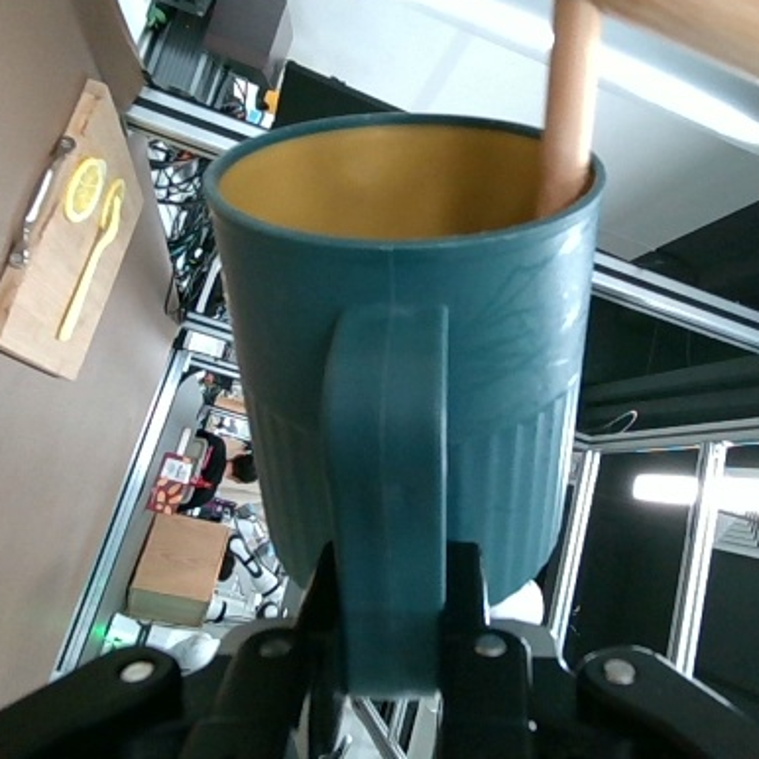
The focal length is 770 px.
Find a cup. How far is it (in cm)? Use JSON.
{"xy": [409, 307], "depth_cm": 11.7}
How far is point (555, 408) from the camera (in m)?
0.140
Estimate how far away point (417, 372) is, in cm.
10.9
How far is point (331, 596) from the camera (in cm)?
13.6
